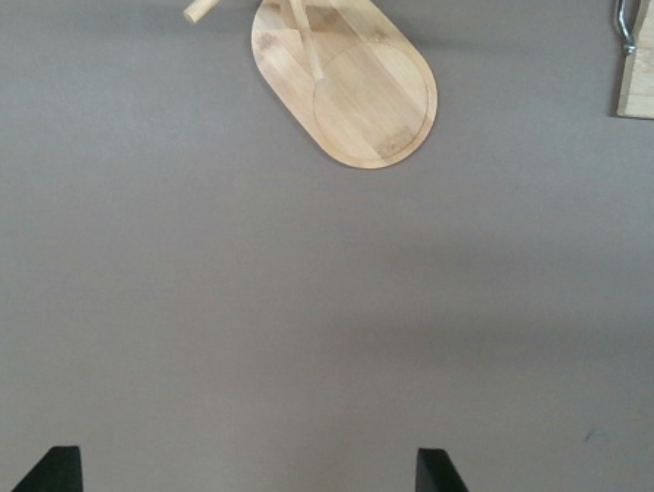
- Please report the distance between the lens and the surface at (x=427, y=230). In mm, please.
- 632 millimetres
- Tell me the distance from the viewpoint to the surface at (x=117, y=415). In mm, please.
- 644 millimetres
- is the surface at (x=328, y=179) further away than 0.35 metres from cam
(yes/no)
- Yes
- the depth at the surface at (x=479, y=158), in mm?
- 625 millimetres
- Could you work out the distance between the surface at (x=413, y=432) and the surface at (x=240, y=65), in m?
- 0.456 metres
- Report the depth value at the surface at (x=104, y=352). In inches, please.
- 24.9 inches
